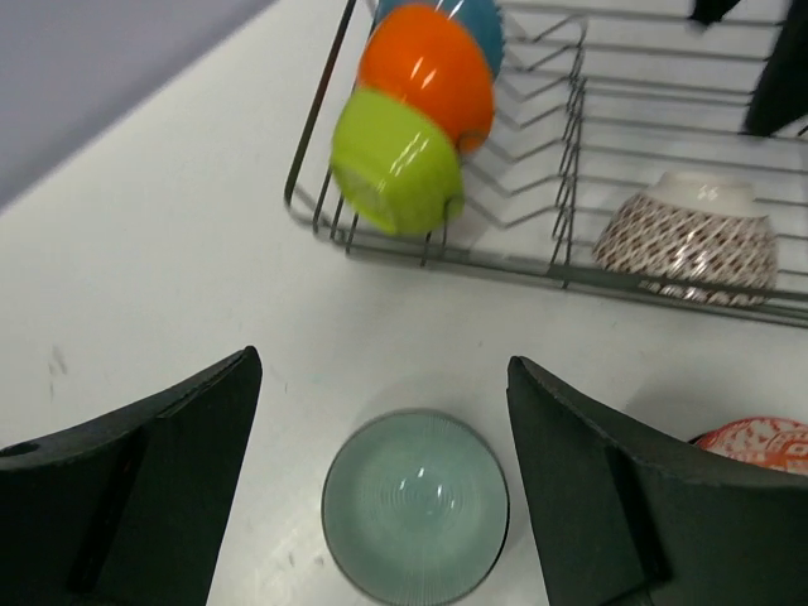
<question>Along the direction of approach, how far does the blue bowl at (486, 22) lie ahead of the tips in centimetres?</question>
<answer>29.2</answer>
<question>Would the tool's pointing direction hit within 2.9 cm of the lime green bowl at (394, 160)?</question>
<answer>no</answer>
<question>In gripper-forward terms, how far away is the orange bowl at (422, 57) from the tips in centimetres?</question>
<answer>24.8</answer>
<question>In order to align with the orange bowl at (422, 57), should the arm translate left or right?</question>
<answer>right</answer>
<question>Say whether the blue bowl at (486, 22) is left of the gripper.</question>
<answer>no</answer>
<question>From this vantage point, how far off is the lime green bowl at (394, 160) in centimetres?</question>
<answer>30.6</answer>
